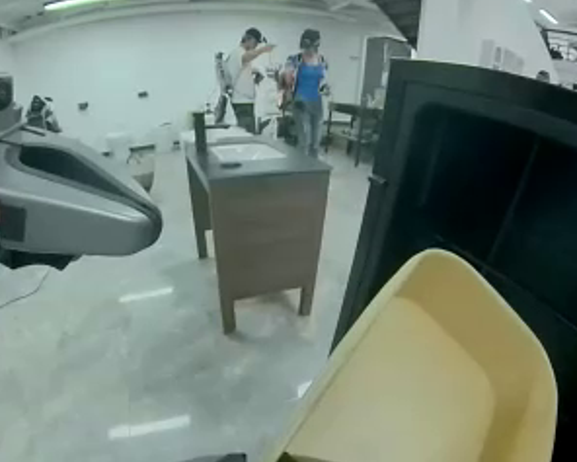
Not the pixel distance, the real one: how far is the surface at 28,365 from the container seen at 441,388 in cm? Answer: Estimated: 167.7 centimeters.
Which is the closer of the two, the surface at 114,266 or the container seen at 441,388? Answer: The nearer one is the container seen at 441,388.
Compute the depth of the surface at 328,312 in camera coordinates. Answer in cm. Answer: Depth: 149.9 centimeters.
